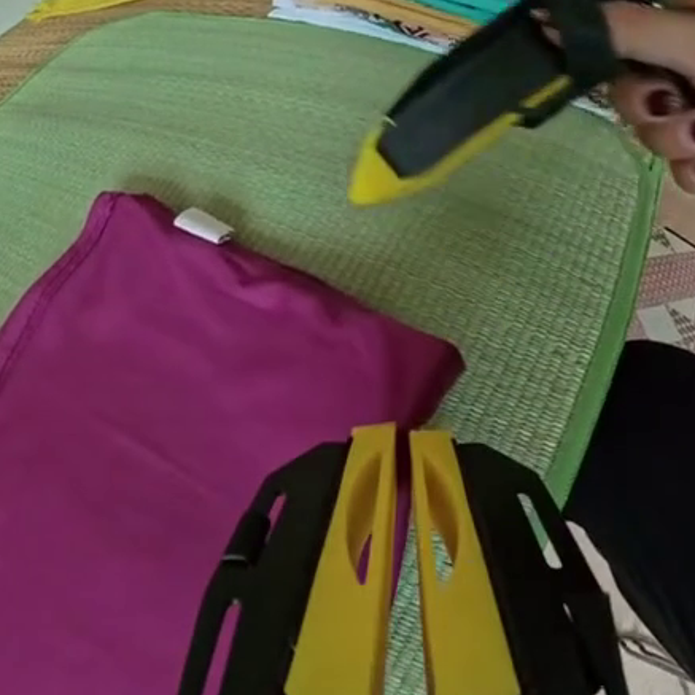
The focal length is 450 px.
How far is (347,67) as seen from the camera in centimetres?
28.5

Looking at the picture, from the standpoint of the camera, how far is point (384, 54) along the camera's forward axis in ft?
0.958

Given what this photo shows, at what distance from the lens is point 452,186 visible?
0.245 metres

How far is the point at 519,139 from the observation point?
250 mm

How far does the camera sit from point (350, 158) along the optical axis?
25.8cm
